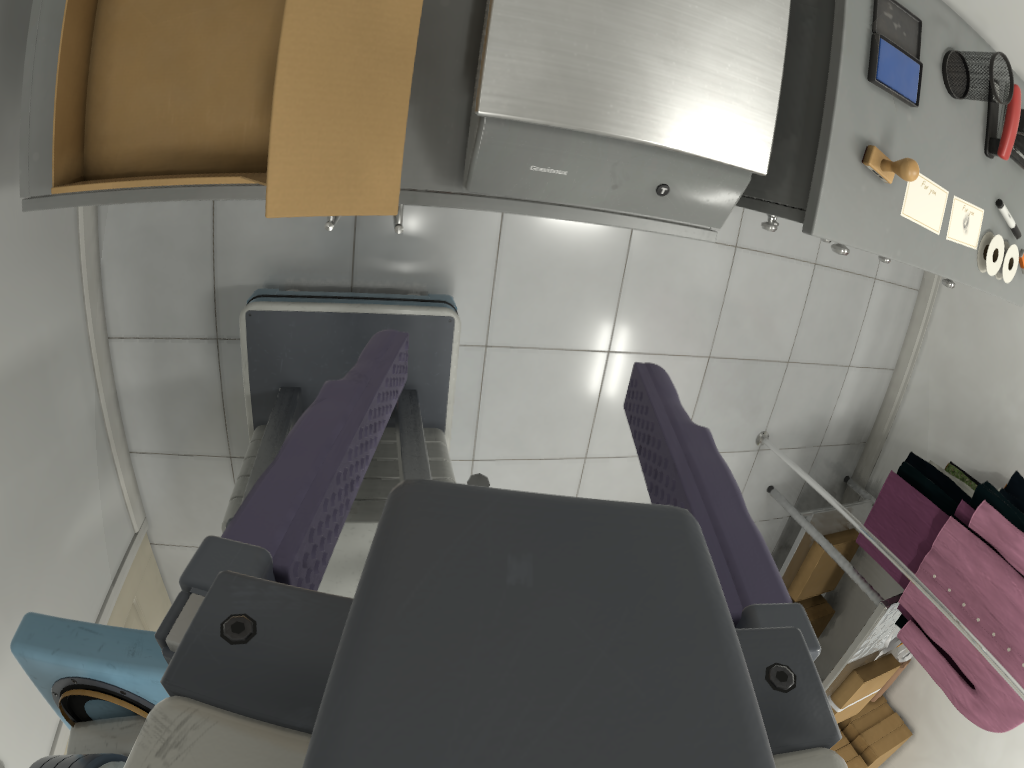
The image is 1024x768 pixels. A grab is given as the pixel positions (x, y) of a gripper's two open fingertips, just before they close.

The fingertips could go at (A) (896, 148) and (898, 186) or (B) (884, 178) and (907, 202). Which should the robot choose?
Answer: A

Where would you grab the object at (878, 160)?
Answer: [[894, 184], [904, 153]]

